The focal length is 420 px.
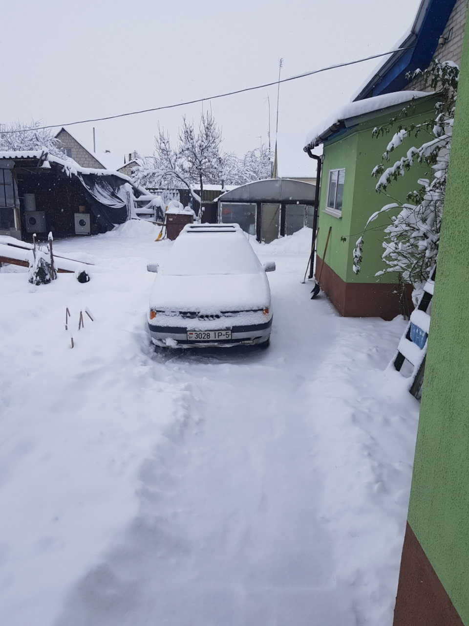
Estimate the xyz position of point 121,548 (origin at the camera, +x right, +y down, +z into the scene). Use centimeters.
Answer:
(-67, 140, 251)

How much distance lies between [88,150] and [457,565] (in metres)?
38.6

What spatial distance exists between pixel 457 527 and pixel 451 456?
23 centimetres

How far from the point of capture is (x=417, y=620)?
1744 mm

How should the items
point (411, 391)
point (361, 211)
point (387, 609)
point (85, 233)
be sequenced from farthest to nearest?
point (85, 233)
point (361, 211)
point (411, 391)
point (387, 609)

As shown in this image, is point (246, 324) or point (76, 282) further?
point (76, 282)

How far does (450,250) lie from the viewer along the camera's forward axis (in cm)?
157

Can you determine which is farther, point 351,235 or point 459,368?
point 351,235

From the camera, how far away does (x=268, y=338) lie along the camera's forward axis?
5602 mm

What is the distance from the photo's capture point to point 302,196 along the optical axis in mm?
17234

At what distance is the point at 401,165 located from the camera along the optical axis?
501 centimetres

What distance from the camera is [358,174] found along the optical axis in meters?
6.61

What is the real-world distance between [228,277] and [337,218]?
10.2ft

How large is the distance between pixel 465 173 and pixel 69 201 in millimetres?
22217

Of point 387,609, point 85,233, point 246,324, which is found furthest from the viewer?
point 85,233

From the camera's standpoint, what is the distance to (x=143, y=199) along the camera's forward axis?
77.8 feet

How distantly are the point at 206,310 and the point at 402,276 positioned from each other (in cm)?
288

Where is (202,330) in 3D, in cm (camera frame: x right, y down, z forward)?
(-40, 22, 525)

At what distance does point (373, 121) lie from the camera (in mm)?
6348

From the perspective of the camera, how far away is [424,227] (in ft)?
16.3

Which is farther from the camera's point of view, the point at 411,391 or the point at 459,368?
the point at 411,391

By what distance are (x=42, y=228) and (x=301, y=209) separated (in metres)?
12.5

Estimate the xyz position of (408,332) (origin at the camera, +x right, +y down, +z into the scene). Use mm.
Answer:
(1988, 220, 4809)
